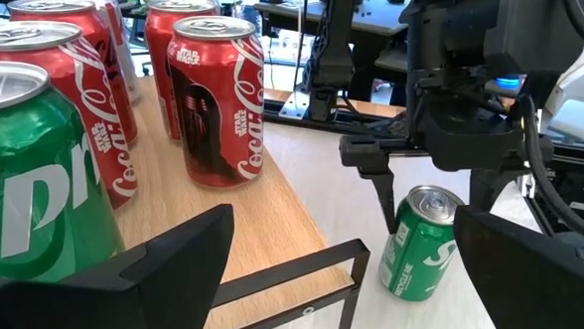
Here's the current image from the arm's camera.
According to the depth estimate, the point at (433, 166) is 22.3 inches from the camera.
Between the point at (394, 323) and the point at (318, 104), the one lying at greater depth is the point at (318, 104).
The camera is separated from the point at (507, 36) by 6.8 inches.
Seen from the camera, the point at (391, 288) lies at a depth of 13.9 inches.
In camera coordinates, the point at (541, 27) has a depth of 6.8 inches.
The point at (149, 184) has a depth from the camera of 10.6 inches.
